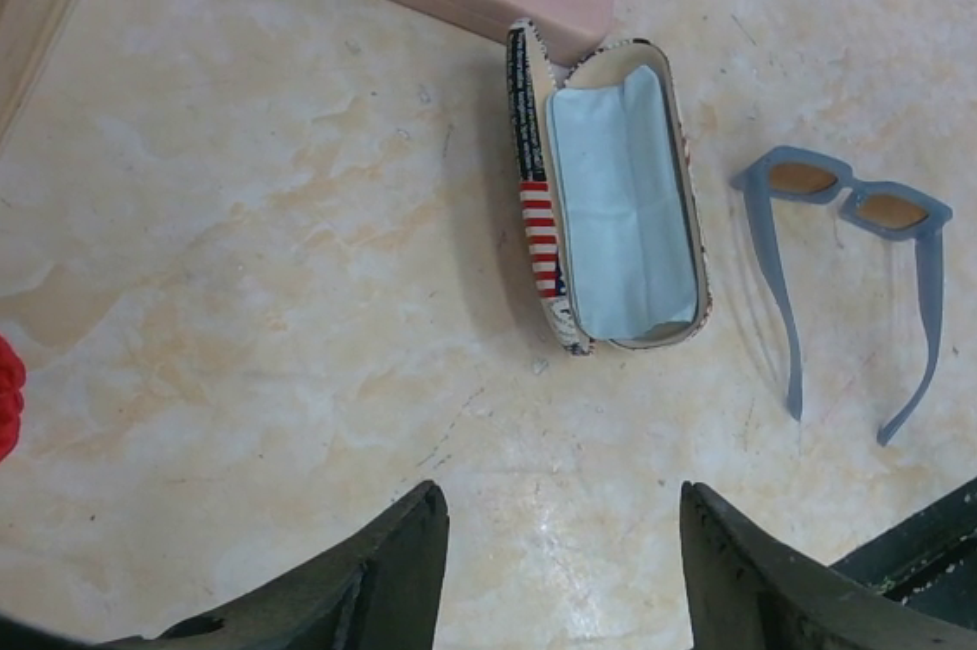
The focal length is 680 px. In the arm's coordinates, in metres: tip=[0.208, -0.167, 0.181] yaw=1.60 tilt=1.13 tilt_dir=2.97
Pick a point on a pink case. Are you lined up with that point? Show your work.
Pink case: pixel (573, 25)
Spot straight below the gripper: (420, 532)
Offset right in the image ≈ 0.056 m
Offset up in the image ≈ 0.254 m
Image right, in the arm's axes = (cos(yaw), sin(yaw)) = (cos(1.60), sin(1.60)) = (-0.029, 1.000)
Image up, in the arm's axes = (-sin(yaw), cos(yaw)) = (-1.000, -0.029)
Move = offset right × image right + offset up × image up = 0.056 × (-0.029, 1.000) + 0.254 × (-1.000, -0.029) = (-0.256, 0.049) m
New position = tip + move = (0.208, -0.167) + (-0.256, 0.049) = (-0.048, -0.118) m
Distance to move = √((-0.256)² + 0.049²) = 0.261 m
Lined up (within 0.02 m)? 0.261 ≥ 0.02, so no
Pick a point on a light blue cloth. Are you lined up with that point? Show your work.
Light blue cloth: pixel (633, 284)
Spot straight below the gripper: (420, 532)
Offset right in the image ≈ 0.098 m
Offset up in the image ≈ 0.126 m
Image right, in the arm's axes = (cos(yaw), sin(yaw)) = (cos(1.60), sin(1.60)) = (-0.029, 1.000)
Image up, in the arm's axes = (-sin(yaw), cos(yaw)) = (-1.000, -0.029)
Move = offset right × image right + offset up × image up = 0.098 × (-0.029, 1.000) + 0.126 × (-1.000, -0.029) = (-0.129, 0.094) m
New position = tip + move = (0.208, -0.167) + (-0.129, 0.094) = (0.079, -0.073) m
Distance to move = √((-0.129)² + 0.094²) = 0.160 m
Lined up (within 0.02 m)? 0.160 ≥ 0.02, so no
